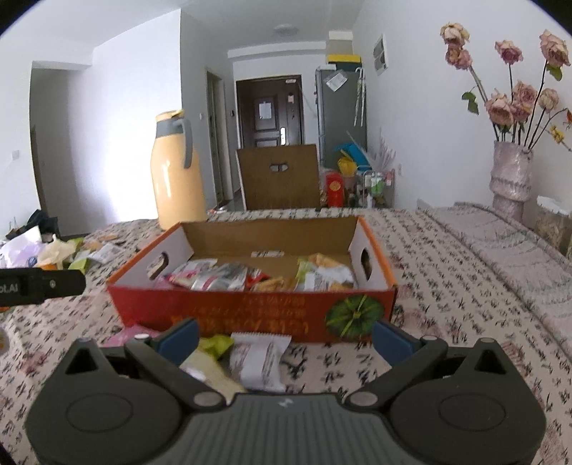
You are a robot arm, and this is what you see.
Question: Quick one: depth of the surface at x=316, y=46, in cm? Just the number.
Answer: 339.3

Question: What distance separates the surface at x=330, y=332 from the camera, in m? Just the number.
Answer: 0.260

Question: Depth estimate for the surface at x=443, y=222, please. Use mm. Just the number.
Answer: 575

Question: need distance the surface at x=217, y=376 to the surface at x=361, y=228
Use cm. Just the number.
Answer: 30.4

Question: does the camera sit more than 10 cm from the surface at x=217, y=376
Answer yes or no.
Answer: Yes.

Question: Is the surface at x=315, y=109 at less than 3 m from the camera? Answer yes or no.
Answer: No.

